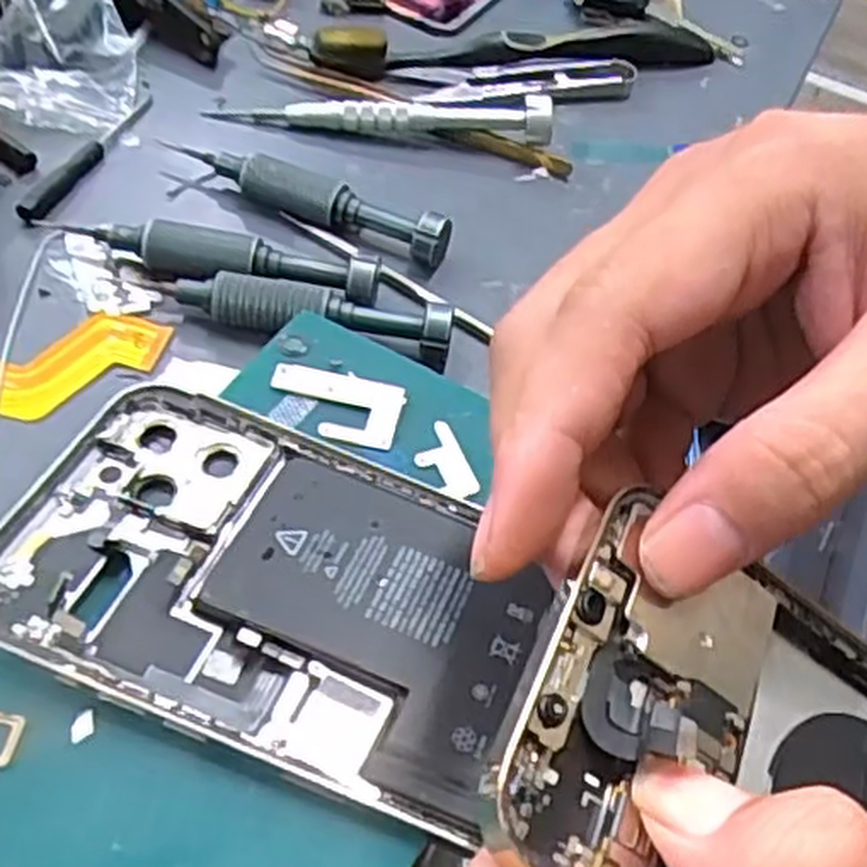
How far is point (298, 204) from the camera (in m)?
0.327
